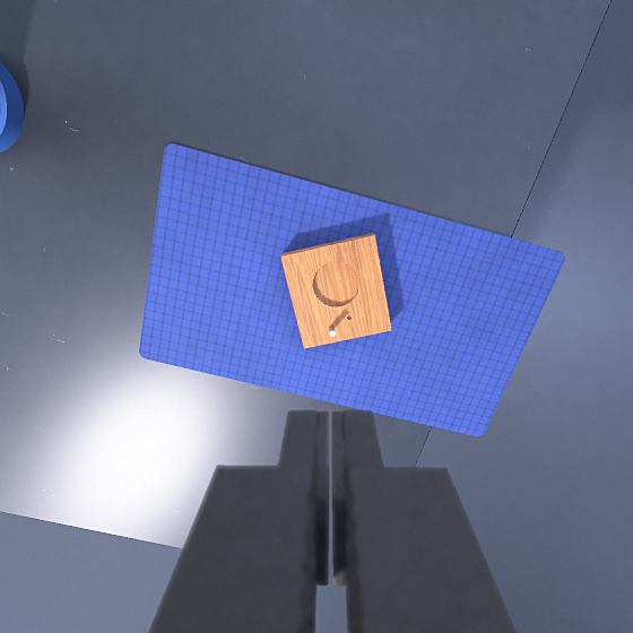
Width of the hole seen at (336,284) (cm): 5 cm
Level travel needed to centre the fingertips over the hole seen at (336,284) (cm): 2 cm
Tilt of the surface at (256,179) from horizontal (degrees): 0°
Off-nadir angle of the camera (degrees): 17°
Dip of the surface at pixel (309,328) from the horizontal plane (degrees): 0°
